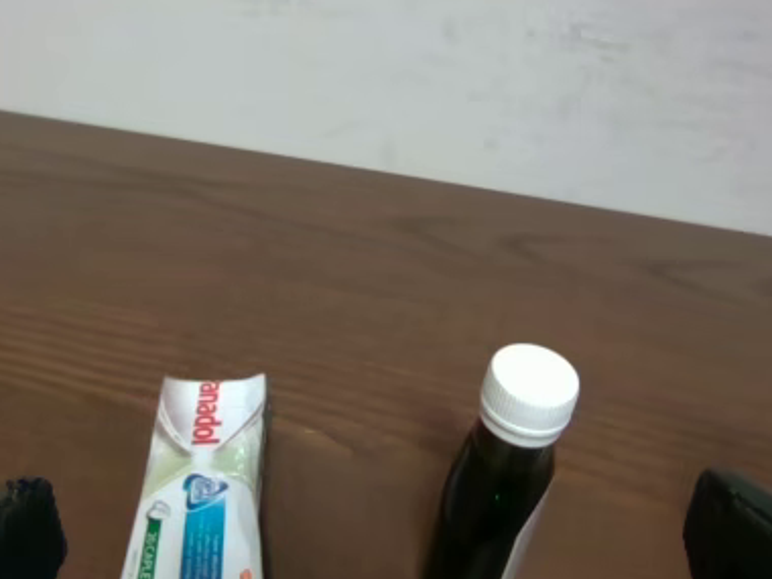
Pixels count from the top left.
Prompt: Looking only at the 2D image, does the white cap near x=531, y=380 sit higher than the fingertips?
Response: yes

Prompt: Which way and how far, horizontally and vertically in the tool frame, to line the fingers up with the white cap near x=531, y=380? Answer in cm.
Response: right: 5.6 cm / down: 5.3 cm

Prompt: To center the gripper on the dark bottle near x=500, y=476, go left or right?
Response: right

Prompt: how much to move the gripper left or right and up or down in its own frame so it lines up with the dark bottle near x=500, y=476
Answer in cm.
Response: right: 4.8 cm / down: 8.6 cm

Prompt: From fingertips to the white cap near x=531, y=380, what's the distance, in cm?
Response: 13.1 cm

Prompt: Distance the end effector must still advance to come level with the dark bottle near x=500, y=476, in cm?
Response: 9.8 cm

